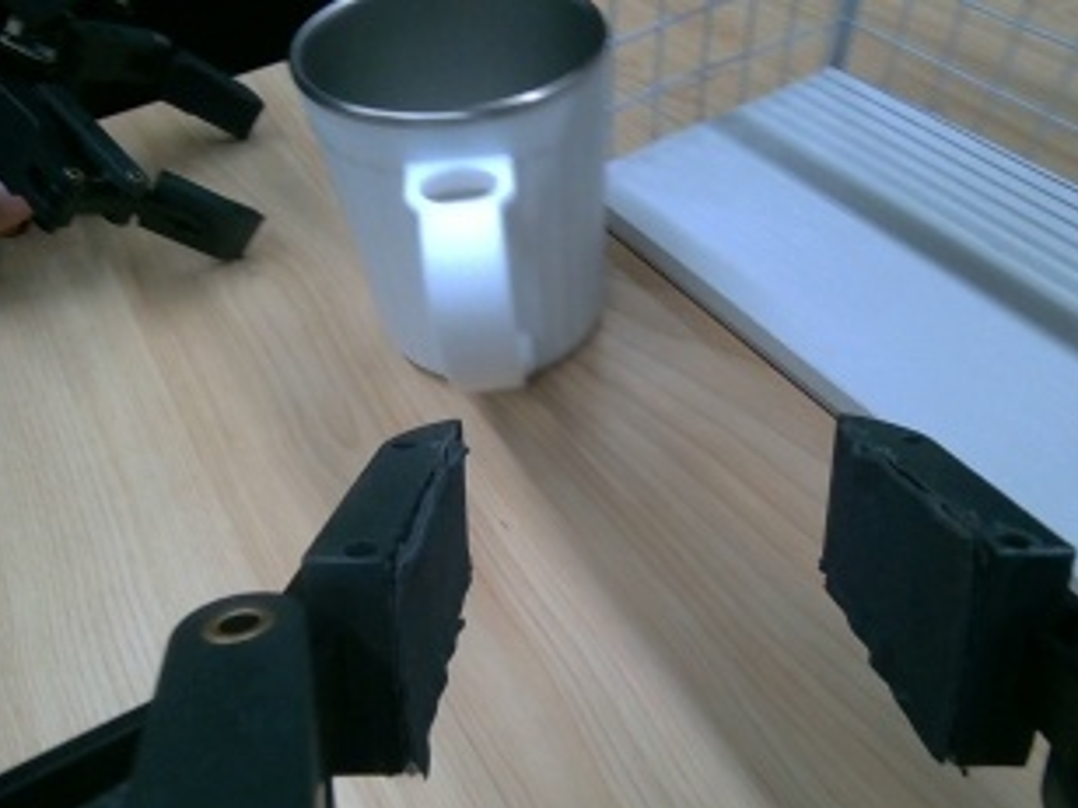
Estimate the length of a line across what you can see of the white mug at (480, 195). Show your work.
Actual size ≈ 7.3 cm
Endpoints: (341, 195), (600, 195)
Size in the image = 600 − 341 = 259 px
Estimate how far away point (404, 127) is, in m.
0.184
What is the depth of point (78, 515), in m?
0.232
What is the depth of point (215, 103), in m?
0.350
